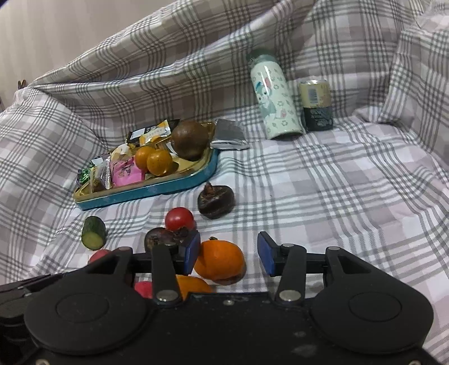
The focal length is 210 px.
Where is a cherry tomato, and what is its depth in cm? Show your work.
Pixel: (180, 217)
Endpoints: (164, 220), (193, 217)
Apparent size = √((193 - 164)² + (220 - 217)²) = 29 px
Real size ≈ 3.2 cm
Distance from the camera = focal length × real size / apparent size = 210 × 3.2 / 29 = 23.2 cm
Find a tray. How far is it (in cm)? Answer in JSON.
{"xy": [190, 174], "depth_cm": 29.2}
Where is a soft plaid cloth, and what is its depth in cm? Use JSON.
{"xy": [364, 186], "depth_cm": 21.5}
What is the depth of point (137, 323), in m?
0.041
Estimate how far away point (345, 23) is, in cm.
25.1
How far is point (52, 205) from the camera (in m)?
0.333
